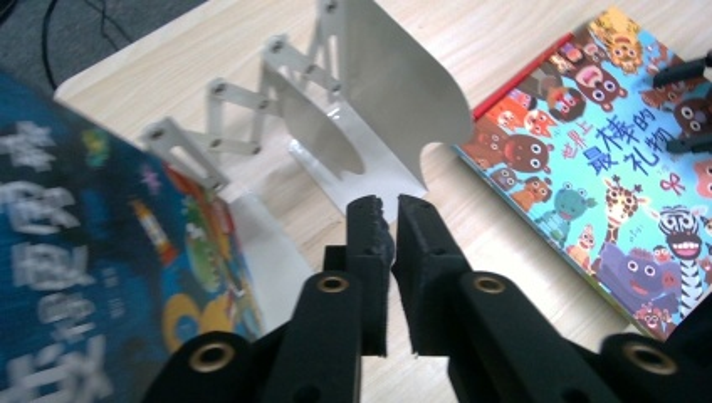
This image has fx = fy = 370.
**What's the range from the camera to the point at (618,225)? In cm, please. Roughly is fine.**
34 centimetres.

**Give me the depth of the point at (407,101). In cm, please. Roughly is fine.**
29 centimetres.

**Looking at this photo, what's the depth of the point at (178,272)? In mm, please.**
220 millimetres.

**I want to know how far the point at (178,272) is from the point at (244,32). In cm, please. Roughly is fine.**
32 centimetres.

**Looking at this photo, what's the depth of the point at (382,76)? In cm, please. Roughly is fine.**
30 centimetres.

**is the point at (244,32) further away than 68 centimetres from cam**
No.

